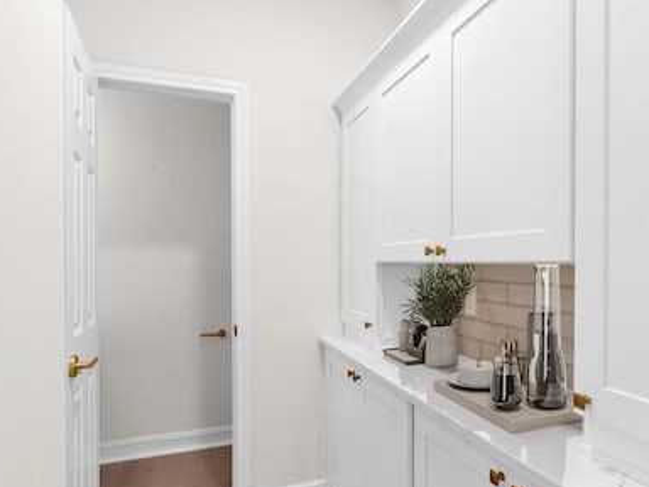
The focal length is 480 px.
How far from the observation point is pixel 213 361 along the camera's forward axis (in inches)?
135

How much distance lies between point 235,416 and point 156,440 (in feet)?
3.87

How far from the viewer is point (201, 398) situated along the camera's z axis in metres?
3.37

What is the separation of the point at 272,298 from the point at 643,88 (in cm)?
192

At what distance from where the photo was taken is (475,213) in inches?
53.0

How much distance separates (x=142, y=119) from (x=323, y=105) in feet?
4.77

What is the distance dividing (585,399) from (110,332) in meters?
3.04

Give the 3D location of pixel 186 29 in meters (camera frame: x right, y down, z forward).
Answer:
(-0.63, -0.99, 2.42)

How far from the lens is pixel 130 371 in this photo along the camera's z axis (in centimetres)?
327

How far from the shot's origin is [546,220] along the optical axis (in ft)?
3.43

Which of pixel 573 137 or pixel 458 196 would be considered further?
pixel 458 196

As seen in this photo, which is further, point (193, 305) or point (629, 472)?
point (193, 305)

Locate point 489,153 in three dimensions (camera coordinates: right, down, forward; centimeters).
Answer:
(45, -24, 128)

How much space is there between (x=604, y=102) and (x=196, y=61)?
199cm

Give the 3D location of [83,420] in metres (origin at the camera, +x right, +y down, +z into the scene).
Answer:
(-0.86, 0.65, 1.82)

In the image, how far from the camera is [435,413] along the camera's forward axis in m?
1.26

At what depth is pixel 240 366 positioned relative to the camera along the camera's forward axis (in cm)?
238

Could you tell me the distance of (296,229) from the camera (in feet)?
8.22

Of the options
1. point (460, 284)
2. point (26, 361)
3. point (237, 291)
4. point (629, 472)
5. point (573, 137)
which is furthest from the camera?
point (237, 291)

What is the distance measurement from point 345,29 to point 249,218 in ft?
3.72

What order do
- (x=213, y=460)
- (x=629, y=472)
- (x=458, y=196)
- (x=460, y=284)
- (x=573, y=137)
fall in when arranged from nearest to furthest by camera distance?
(x=629, y=472)
(x=573, y=137)
(x=458, y=196)
(x=460, y=284)
(x=213, y=460)

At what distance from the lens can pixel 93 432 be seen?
2.00 m

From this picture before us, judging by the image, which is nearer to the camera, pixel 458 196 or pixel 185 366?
pixel 458 196
